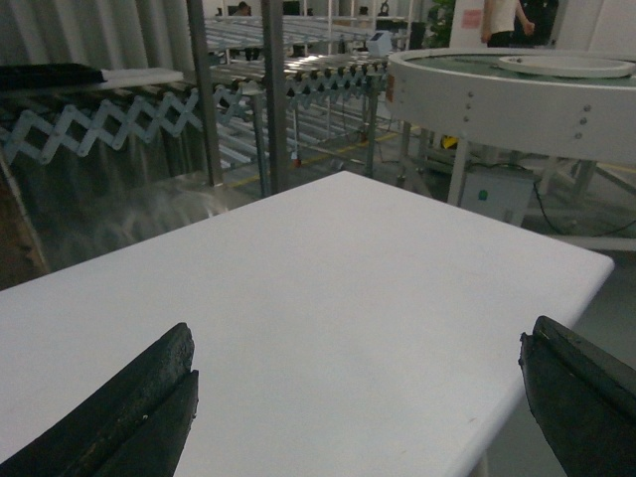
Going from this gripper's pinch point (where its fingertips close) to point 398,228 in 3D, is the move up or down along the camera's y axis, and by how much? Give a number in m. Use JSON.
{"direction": "up", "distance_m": 0.054}

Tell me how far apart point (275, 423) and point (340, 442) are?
0.057 m

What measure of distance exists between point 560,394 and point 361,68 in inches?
99.65

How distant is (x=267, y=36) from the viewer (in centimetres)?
101.0

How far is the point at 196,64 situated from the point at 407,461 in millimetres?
1148

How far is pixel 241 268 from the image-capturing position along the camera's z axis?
22.04 inches

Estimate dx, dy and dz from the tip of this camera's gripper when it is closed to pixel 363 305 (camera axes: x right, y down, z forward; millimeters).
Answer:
(33, 48, 387)

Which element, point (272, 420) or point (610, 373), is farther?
point (272, 420)

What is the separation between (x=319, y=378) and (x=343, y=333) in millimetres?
69

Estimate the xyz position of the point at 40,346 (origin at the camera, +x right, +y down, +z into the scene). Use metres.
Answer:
(-0.305, 0.105, 0.422)

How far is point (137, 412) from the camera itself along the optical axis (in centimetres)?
7.8

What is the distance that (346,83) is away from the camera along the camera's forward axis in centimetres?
231.3

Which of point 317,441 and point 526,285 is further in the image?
point 526,285

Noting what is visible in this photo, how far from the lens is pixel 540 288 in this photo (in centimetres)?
52.2

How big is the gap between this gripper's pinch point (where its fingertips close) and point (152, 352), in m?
0.049

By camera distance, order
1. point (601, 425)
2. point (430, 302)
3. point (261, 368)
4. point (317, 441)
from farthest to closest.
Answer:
1. point (430, 302)
2. point (261, 368)
3. point (317, 441)
4. point (601, 425)

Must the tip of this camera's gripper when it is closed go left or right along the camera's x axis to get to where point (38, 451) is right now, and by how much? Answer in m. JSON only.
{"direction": "left", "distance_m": 0.057}

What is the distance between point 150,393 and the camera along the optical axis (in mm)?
81

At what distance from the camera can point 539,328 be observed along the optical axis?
98 millimetres

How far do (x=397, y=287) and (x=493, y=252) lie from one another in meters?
0.179

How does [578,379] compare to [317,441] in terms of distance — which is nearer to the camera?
[578,379]

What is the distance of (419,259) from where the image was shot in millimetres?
583

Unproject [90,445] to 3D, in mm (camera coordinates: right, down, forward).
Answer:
(-40, 33, 67)

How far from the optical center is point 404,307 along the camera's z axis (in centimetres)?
48.4

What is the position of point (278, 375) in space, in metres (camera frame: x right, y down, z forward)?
(-0.048, 0.124, 0.389)

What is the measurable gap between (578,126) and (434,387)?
1409 millimetres

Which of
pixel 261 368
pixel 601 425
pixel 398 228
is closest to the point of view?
pixel 601 425
